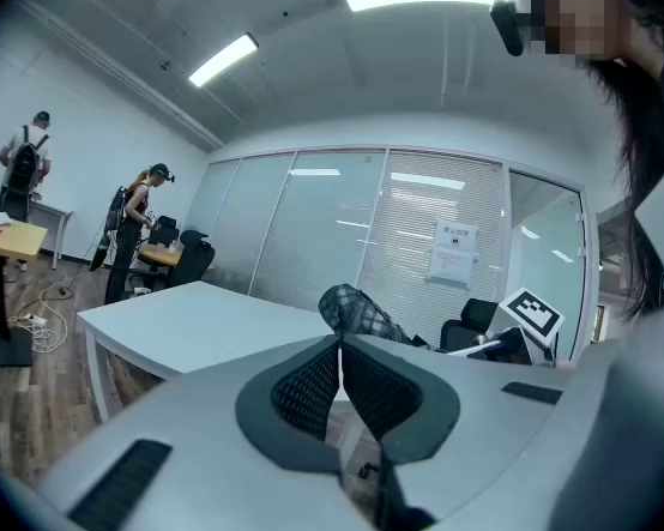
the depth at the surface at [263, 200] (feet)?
6.5
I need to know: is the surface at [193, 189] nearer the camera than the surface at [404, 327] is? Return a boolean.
False
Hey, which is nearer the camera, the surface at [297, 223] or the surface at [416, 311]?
surface at [416, 311]
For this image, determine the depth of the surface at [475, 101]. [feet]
3.9
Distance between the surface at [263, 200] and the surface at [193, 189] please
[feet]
6.2
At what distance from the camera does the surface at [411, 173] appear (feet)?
4.6
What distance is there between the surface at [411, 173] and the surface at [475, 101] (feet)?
4.4
